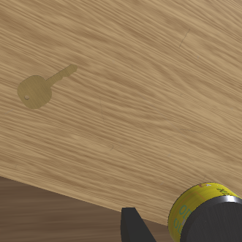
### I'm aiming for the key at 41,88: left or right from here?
left

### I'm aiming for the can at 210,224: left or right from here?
right

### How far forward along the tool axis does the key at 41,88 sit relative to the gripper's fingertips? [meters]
about 0.139 meters

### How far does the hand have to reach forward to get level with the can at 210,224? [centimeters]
about 11.0 centimeters

